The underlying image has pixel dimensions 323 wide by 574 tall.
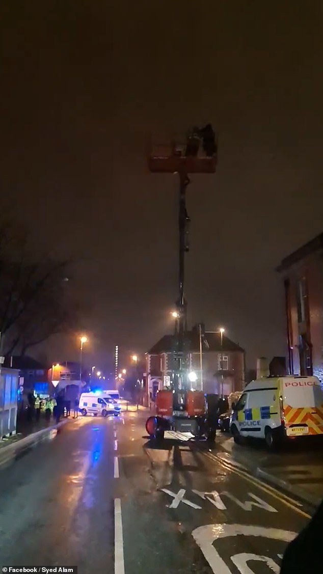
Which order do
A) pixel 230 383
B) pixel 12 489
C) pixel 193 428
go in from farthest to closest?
pixel 230 383, pixel 193 428, pixel 12 489

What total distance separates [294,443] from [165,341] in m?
62.4

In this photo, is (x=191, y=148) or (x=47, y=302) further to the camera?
(x=47, y=302)

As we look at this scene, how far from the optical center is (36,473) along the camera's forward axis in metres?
12.6

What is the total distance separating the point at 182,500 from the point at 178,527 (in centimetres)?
196

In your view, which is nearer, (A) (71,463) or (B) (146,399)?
(A) (71,463)

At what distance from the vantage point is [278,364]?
34.9 metres

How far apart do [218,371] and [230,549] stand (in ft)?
134

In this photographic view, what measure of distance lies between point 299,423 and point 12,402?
35.7 ft

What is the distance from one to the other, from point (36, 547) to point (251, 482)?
21.9 feet

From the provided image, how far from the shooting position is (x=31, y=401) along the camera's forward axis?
111 feet

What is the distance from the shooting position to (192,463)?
1487cm

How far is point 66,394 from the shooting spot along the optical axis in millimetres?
57219

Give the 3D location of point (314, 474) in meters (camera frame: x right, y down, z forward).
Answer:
(3.58, 4.38, 12.11)

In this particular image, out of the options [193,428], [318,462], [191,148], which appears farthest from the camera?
[193,428]

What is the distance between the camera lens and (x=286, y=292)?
26.8 meters

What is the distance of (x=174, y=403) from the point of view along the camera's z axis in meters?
21.9

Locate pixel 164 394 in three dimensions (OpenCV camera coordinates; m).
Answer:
(0.14, 4.54, 21.81)

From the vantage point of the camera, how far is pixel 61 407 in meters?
36.4

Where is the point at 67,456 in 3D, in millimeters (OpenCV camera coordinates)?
(-2900, 5234, 15992)

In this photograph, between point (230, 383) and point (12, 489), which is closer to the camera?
point (12, 489)

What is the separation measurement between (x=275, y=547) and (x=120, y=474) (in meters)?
6.48

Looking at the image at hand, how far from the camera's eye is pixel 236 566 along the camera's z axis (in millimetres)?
5676
